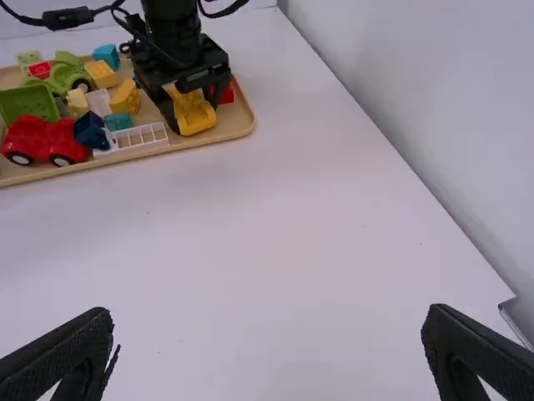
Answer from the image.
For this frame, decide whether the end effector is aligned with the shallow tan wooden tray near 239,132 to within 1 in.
No.

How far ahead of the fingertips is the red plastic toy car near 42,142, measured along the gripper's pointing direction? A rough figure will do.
Roughly 32 cm ahead of the tips.

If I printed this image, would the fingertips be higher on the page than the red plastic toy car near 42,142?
No.

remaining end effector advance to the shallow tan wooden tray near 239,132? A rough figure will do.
39 cm or so.

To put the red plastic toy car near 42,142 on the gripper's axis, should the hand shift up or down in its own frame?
You'd move down.

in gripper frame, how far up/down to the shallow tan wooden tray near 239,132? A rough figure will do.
Move 4 cm down.

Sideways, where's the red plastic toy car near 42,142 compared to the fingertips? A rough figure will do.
Best guess: 28 cm to the left.

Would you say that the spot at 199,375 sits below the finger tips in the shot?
Yes.

